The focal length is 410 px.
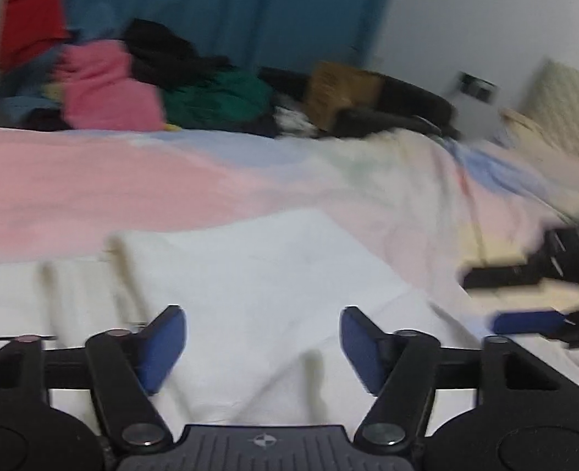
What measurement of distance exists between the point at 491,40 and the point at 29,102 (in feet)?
5.932

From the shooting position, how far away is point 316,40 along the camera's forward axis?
5.968ft

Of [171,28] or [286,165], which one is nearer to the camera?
[286,165]

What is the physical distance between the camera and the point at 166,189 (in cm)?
41.0

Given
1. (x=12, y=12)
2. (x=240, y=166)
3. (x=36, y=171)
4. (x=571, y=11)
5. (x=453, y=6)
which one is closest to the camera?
(x=36, y=171)

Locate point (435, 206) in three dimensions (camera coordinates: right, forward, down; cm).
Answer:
(24.6, 66.0, -4.8)

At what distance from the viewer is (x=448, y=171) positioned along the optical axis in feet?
2.614

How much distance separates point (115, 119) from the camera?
1.069 meters

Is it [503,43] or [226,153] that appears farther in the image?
[503,43]

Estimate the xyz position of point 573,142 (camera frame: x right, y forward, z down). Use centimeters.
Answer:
(106.2, 122.7, -32.7)

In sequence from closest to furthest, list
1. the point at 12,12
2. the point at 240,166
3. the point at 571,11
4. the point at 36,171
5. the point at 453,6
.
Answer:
1. the point at 36,171
2. the point at 240,166
3. the point at 12,12
4. the point at 571,11
5. the point at 453,6

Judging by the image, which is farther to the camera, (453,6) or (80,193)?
(453,6)

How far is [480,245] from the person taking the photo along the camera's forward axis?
621 mm

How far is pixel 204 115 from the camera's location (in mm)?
1186

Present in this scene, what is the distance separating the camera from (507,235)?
677 millimetres

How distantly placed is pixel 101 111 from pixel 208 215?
2.897 ft

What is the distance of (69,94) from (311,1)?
1198 mm

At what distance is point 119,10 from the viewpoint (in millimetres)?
1288

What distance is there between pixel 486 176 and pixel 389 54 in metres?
1.247

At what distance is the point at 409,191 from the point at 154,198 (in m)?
0.441

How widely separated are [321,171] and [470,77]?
1.370m

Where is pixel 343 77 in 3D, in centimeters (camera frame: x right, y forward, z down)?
(24.1, 166.9, -67.8)

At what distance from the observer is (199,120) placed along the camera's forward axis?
118.6 cm
